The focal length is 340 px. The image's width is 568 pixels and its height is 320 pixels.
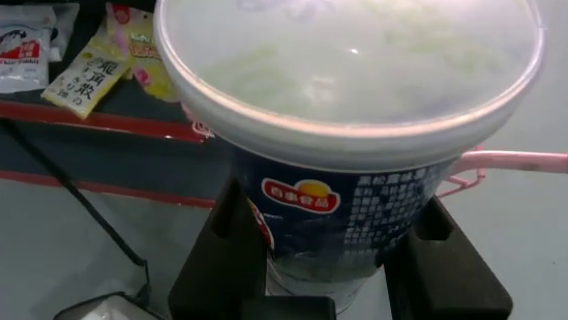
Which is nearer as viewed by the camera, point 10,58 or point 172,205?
point 10,58

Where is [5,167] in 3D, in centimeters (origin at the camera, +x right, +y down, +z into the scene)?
(-93.6, 2.4, 115.2)

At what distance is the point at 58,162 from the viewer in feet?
3.78

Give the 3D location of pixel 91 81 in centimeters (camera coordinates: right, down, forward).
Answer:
(-44.4, -18.1, 78.0)

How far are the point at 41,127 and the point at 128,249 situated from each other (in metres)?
0.53

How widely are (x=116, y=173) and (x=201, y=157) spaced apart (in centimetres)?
28.2

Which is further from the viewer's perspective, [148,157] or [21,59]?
[148,157]

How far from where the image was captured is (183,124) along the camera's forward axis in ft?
2.55

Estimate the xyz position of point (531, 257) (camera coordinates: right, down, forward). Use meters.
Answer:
(0.880, 0.346, 1.189)

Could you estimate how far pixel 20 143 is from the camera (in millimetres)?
1169

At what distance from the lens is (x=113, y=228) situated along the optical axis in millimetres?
1186

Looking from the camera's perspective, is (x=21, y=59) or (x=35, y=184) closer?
(x=21, y=59)

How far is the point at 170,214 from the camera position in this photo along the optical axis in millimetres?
1192

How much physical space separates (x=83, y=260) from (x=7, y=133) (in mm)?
524

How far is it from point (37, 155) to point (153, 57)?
2.475ft

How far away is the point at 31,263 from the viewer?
3.701ft

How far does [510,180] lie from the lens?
49.52 inches

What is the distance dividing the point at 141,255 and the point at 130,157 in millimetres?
328

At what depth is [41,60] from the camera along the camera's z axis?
2.588ft

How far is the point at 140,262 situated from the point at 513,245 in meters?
1.30

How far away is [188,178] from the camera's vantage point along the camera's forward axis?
113.9cm
